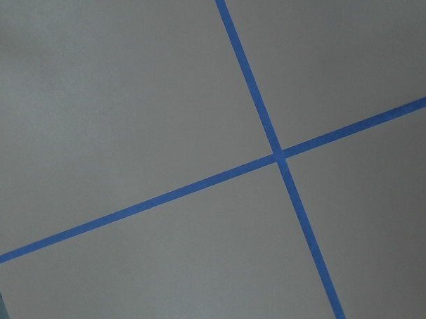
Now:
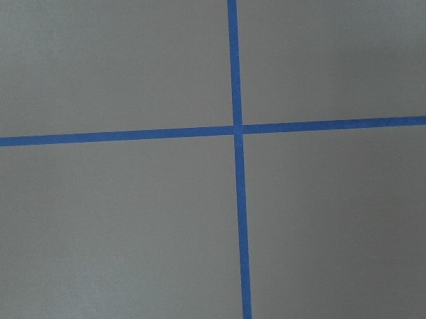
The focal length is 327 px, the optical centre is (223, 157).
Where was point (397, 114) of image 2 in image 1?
out of view
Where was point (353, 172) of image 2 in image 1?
[410, 162]
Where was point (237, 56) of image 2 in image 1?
[256, 87]
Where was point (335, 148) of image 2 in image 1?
[384, 143]
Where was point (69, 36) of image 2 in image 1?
[103, 121]
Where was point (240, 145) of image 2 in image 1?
[285, 170]
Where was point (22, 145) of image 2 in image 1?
[92, 229]
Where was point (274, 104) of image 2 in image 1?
[307, 120]
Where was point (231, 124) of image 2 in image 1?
[271, 152]
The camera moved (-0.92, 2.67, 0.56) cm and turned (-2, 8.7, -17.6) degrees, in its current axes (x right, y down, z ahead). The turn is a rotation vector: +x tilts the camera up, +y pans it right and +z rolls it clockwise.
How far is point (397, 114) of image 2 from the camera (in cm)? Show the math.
Same point in image 1: out of view, so can't triangulate
Depth ≈ 35.5 cm
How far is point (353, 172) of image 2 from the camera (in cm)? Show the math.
Same point in image 1: (410, 162)
Lens distortion: small
With the camera's turn undone = (410, 162) rotated by (2, -8.7, 17.6) degrees = (342, 196)
Disparity in y = 196 − 172 = 24 px
Pixels from centre = 196 − 157 = 39 px
Depth = (focal length × move down − pixels from centre × move ahead) ÷ disparity = (327 × 2.67 − 39 × 0.56) ÷ 24 = (873.09 − 21.84) ÷ 24 = 851.25 ÷ 24 = 35.5 cm
